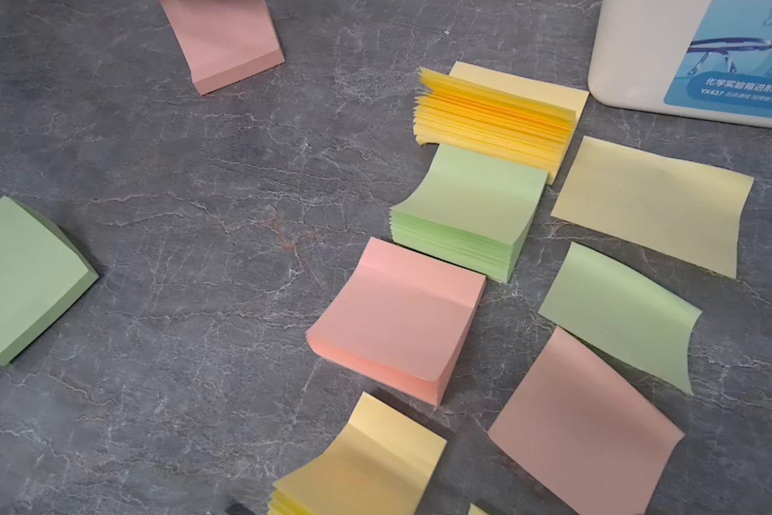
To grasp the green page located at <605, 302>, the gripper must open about 4.7 cm.
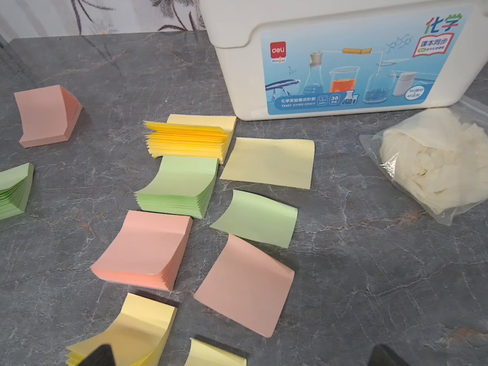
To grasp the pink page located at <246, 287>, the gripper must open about 7.6 cm.
